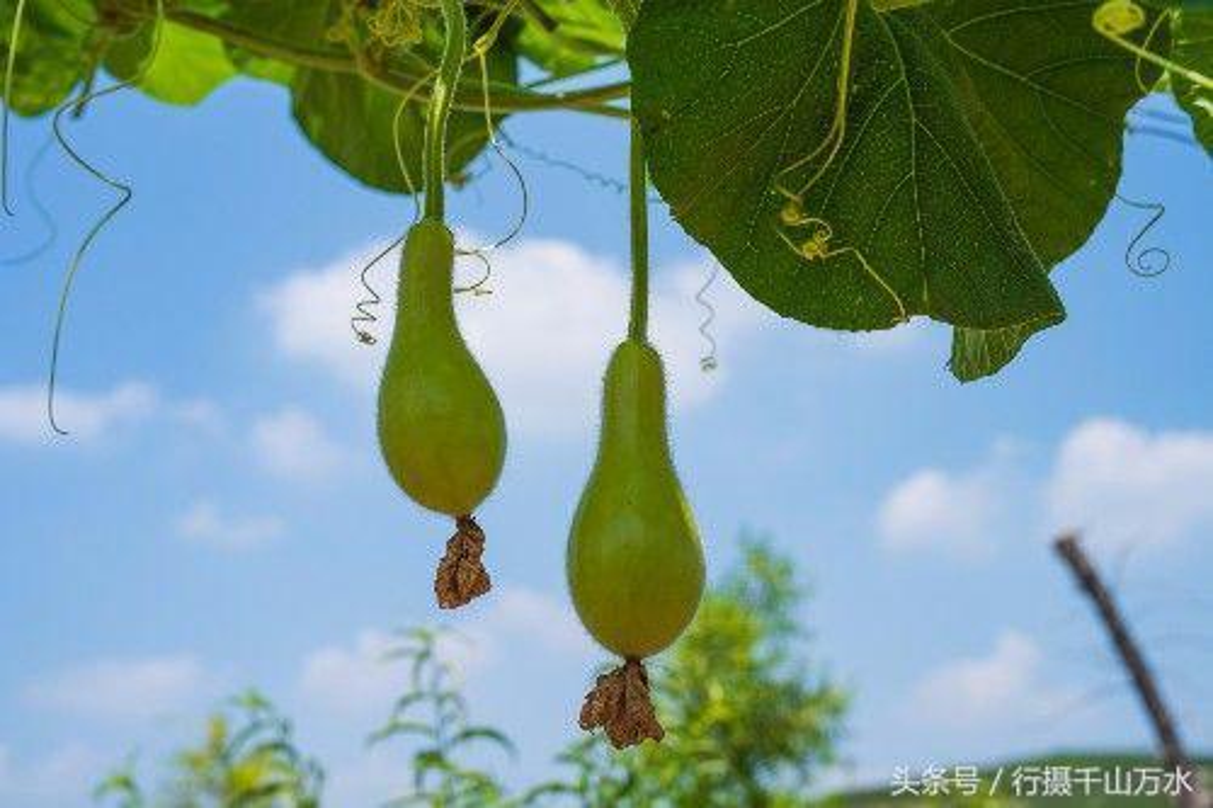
Input: Depth reading at the gourd stem at (639, 236)? (in m) Roughly is fine.
Output: 0.75 m
Input: What distance is the vine stem at (406, 76) from the camera at? (in m) Roughly is fine.
Output: 0.98 m
Input: I need to know if the point at (702, 88) is closer than 0.45 m to the camera. (yes/no)
Output: no
